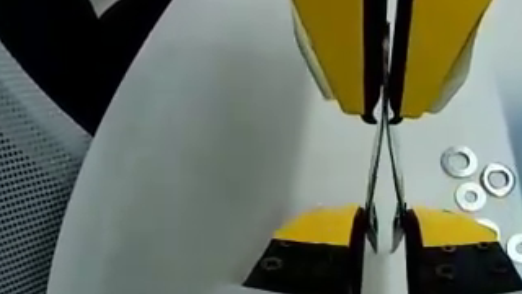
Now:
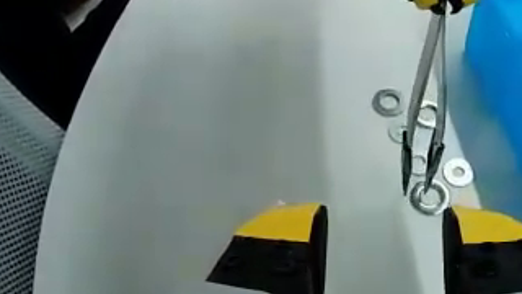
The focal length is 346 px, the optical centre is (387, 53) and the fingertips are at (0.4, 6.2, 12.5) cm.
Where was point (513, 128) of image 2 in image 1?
out of view
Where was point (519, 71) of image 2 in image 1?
out of view
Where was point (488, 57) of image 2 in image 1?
out of view
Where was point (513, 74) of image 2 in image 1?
out of view
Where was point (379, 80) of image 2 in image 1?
[449, 134]
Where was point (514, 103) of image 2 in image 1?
out of view
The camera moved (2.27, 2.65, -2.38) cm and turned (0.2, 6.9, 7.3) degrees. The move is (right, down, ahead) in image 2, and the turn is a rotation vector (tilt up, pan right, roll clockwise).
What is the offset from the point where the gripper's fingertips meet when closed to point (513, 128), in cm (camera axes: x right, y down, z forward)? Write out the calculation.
Match in image 1: out of view, so can't triangulate
Estimated depth ≈ 17.6 cm
Right of the camera ≈ 6.8 cm
Down from the camera ≈ 4.1 cm
From the fingertips = (right, down, depth) − fingertips = (6.8, 4.1, 17.6) − (0.4, 6.2, 12.5) = (6.4, -2.1, 5.1) cm
Would closing now pinch that exact spot? no
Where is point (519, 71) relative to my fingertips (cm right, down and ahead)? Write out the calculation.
Match in image 1: out of view, so can't triangulate
Estimated depth ≈ 16.5 cm
Right of the camera ≈ 6.6 cm
Down from the camera ≈ 0.9 cm
From the fingertips = (right, down, depth) − fingertips = (6.6, 0.9, 16.5) − (0.4, 6.2, 12.5) = (6.2, -5.3, 4.0) cm
Would closing now pinch that exact spot? no
